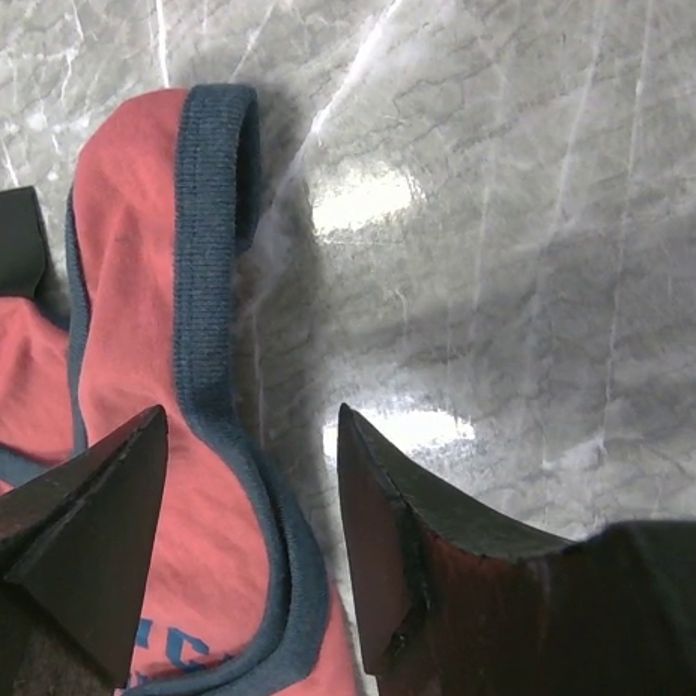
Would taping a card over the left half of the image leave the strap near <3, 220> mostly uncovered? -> no
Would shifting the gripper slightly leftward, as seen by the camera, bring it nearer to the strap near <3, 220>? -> yes
